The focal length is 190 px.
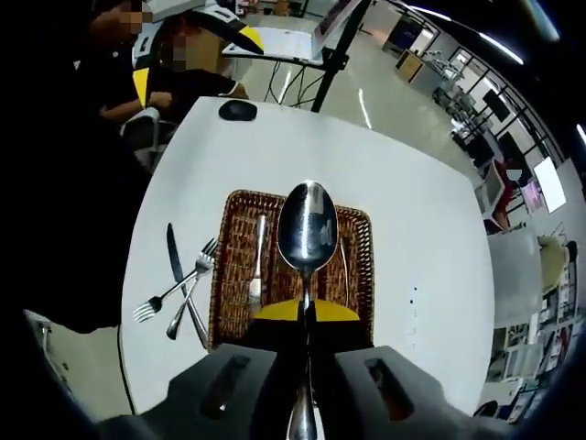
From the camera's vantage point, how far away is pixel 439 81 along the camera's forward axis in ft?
10.38

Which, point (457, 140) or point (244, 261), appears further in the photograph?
point (457, 140)

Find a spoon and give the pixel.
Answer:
(307, 230)

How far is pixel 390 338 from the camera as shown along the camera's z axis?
0.32 meters

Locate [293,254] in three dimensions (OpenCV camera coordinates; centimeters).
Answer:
(-0.7, 2.8, 13.2)

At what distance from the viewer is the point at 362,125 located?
2.05 meters

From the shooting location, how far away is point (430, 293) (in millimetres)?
385

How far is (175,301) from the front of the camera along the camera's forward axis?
247 millimetres

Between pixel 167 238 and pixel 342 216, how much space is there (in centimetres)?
33.4

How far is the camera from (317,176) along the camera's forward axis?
423 mm

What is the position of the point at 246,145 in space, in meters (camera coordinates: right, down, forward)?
(-0.129, -0.155, 0.406)

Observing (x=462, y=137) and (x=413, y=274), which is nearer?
(x=413, y=274)

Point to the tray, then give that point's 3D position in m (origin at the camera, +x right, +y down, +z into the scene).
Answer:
(233, 275), at (-0.114, 0.100, 0.291)

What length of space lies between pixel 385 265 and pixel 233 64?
2.10 m

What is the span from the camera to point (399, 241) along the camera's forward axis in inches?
16.43

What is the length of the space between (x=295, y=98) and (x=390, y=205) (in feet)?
6.42

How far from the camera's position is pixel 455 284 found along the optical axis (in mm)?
420

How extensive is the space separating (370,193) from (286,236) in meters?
0.36
